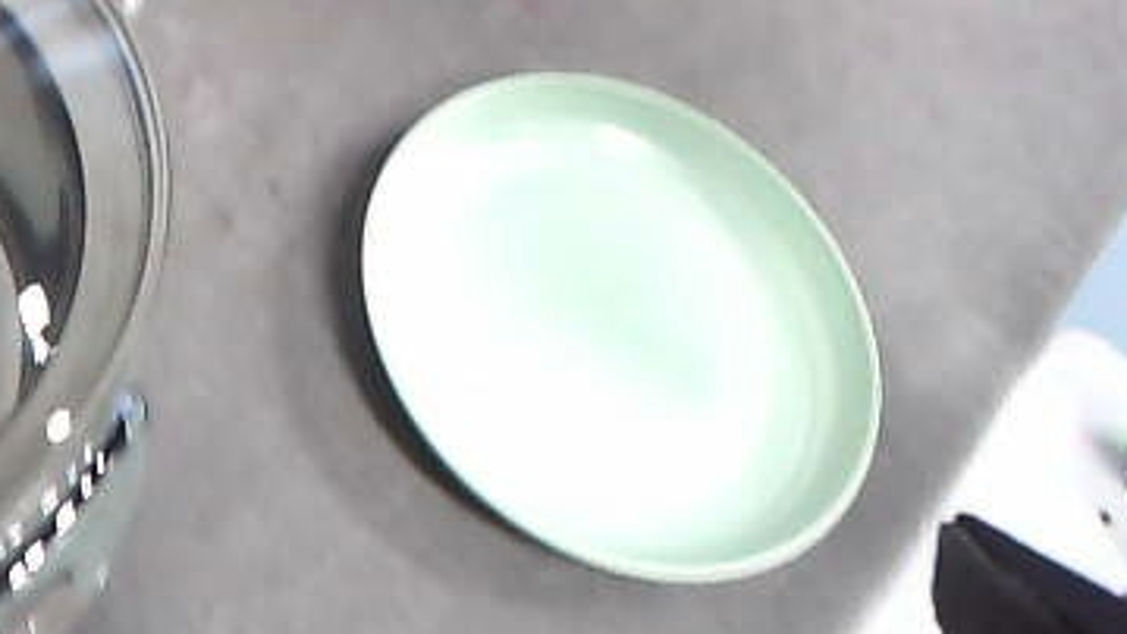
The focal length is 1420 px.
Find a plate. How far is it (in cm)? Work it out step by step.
Pixel: (623, 327)
Endpoints: (418, 124), (824, 530)
Size in the image = sqrt((824 - 418)^2 + (530 - 124)^2) = 574 px
True size ≈ 20.8 cm
Depth = focal length * true size / size in the image = 1420 * 20.8 / 574 = 51.5 cm
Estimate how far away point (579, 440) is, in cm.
50.6
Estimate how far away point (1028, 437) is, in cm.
57.7
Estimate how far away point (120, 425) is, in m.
0.33
